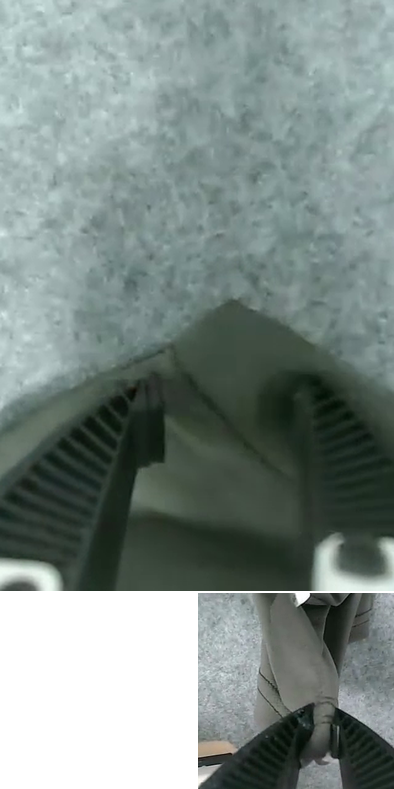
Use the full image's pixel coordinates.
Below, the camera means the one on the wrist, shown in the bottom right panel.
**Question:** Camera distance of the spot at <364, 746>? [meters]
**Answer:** About 0.107 m

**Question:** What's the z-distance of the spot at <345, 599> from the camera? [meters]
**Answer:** About 0.222 m

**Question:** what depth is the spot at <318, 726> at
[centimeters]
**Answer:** About 12.5 cm

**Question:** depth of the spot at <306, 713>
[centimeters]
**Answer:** About 12.8 cm

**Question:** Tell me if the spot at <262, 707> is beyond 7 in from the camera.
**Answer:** Yes

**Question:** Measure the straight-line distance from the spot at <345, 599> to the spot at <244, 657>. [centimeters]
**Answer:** About 8.5 cm

